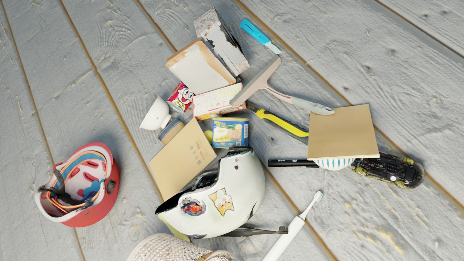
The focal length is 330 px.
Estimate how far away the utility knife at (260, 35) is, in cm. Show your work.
Opposite edges: (241, 21), (280, 53)
True size across the view: about 16.0 cm
Size in pixels = sqrt((280 - 241)^2 + (53 - 21)^2) = 50 px
Depth = focal length * true size / size in pixels = 330 * 16.0 / 50 = 105.6 cm
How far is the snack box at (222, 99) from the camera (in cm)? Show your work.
Opposite edges: (193, 116), (244, 102)
True size across the view: about 15.4 cm
Size in pixels = sqrt((244 - 193)^2 + (116 - 102)^2) = 53 px
Depth = focal length * true size / size in pixels = 330 * 15.4 / 53 = 95.9 cm
